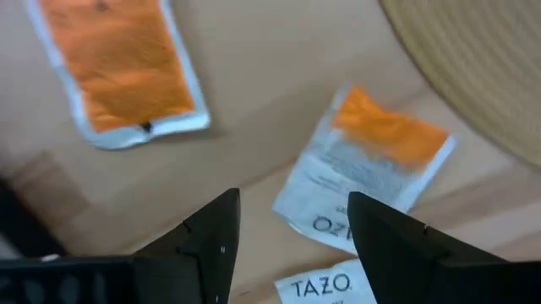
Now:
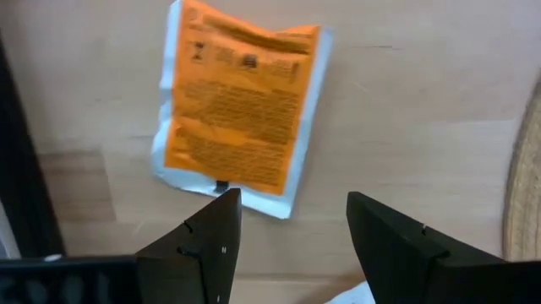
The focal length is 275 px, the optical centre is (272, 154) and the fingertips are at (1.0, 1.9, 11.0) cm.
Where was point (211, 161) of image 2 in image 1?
[128, 109]
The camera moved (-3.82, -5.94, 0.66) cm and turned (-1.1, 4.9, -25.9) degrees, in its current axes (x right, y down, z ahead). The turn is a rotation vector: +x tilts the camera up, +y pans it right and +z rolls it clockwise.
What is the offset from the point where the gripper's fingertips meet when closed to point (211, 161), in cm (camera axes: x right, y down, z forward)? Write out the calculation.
Match in image 1: (128, 109)
Lens distortion: small
Without the rotation = (128, 109) rotated by (1.1, -4.9, 25.9) degrees = (134, 35)
Shift in y = 35 - 161 = -126 px
Pixels from centre = 35 - 154 = -119 px
Depth = (focal length * move down - pixels from centre * move ahead) / shift = (275 * (-5.94) - (-119) * 0.66) / (-126) = (-1633.5 - (-78.54)) / (-126) = -1554.96 / (-126) = 12.3 cm
Right of the camera = (x - centre x) * depth / focal length = (211 - 272) * 12.3 / 275 = -2.7 cm
Down from the camera = (y - centre y) * depth / focal length = (161 - 154) * 12.3 / 275 = 0.3 cm
From the fingertips = (right, down, depth) - fingertips = (-2.7, 0.3, 12.3) - (1.0, 1.9, 11.0) = (-3.7, -1.6, 1.3) cm
Is that point where the fingertips would close? no
